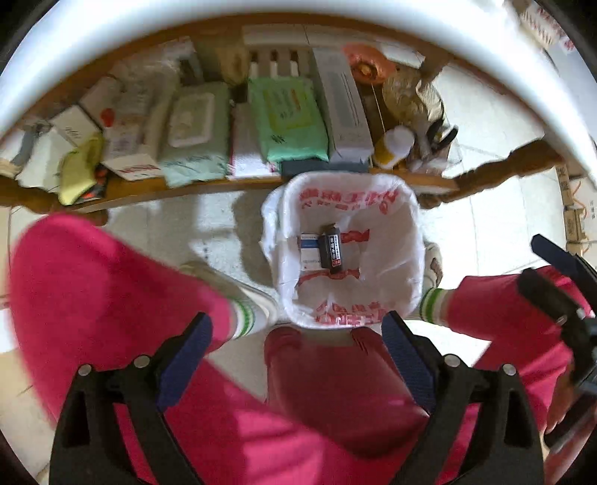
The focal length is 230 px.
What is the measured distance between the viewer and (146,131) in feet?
0.807

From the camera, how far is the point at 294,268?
12.42 inches

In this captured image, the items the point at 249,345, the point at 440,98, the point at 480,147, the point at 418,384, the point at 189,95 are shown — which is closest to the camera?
the point at 418,384

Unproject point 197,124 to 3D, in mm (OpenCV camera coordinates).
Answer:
(-143, -182, 273)

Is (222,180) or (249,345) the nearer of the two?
(222,180)

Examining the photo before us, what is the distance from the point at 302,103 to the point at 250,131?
0.097 meters

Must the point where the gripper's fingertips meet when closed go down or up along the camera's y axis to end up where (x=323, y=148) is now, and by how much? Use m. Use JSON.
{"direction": "up", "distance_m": 0.189}

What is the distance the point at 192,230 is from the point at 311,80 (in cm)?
41.6

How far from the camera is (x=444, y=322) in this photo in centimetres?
36.7

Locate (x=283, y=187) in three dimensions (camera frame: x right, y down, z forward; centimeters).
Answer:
(-1.9, -8.9, 31.8)

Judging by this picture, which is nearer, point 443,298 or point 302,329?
point 443,298

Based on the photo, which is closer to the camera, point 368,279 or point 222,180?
point 222,180

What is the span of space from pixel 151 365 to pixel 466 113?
3.689ft

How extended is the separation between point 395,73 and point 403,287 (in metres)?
0.452

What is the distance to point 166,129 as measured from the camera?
0.269 m

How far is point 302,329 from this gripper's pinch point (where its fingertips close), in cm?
42.6

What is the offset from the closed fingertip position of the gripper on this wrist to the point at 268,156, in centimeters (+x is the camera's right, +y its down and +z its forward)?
(-4.0, -17.0, 17.9)

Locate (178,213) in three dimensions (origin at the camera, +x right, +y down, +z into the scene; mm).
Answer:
(-291, -91, 504)

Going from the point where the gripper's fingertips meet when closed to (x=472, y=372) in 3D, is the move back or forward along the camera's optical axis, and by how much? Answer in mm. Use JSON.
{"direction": "back", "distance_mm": 77}

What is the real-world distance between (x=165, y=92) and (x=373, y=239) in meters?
0.480

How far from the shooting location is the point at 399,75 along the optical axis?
0.355 metres

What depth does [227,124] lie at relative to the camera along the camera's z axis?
0.308 m

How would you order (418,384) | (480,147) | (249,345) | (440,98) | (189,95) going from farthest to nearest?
(480,147) → (249,345) → (440,98) → (189,95) → (418,384)

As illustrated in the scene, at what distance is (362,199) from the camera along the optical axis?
37.6 cm

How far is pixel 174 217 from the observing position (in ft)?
1.652

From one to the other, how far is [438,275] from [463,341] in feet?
1.165

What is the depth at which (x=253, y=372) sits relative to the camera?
52.8 cm
